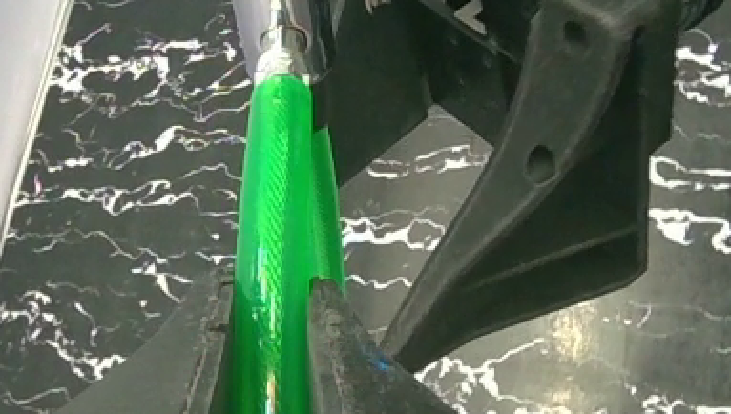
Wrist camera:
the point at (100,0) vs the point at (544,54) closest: the point at (544,54)
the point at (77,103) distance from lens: 83 centimeters
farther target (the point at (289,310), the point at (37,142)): the point at (37,142)
